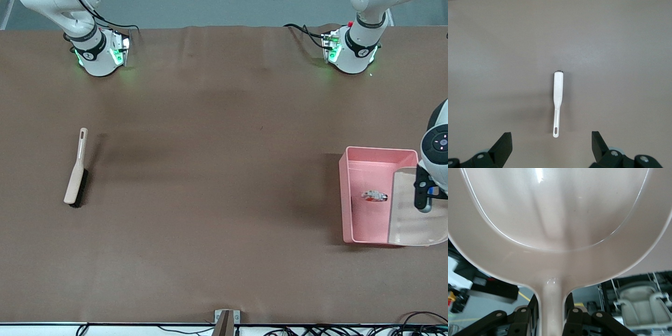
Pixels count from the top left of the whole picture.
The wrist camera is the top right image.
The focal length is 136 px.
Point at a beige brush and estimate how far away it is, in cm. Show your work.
Location: (558, 94)
Edge pixels: (557, 137), (558, 71)
Apparent size = sqrt((558 - 557)**2 + (137 - 71)**2) = 66 px
Physical size ~ 29.1 cm
Distance from the camera = focal length * physical size / apparent size = 136 * 29.1 / 66 = 60.0 cm
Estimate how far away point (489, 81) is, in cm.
63.2
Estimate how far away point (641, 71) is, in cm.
61.1
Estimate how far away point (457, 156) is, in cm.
66.9
